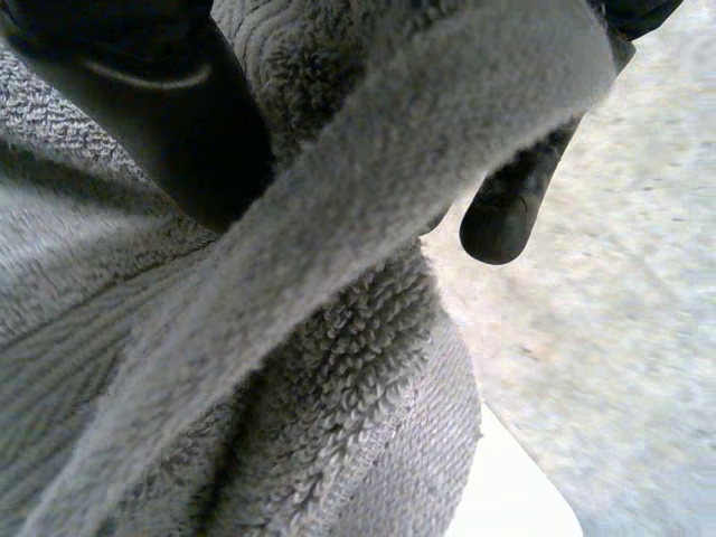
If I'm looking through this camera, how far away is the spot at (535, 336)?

64.6 centimeters.

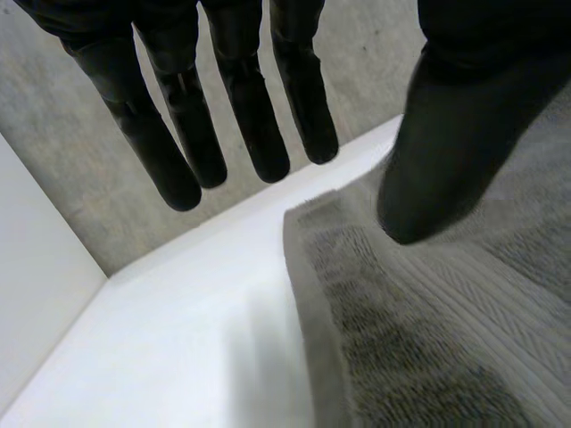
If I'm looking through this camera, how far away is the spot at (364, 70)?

70.5 centimeters.

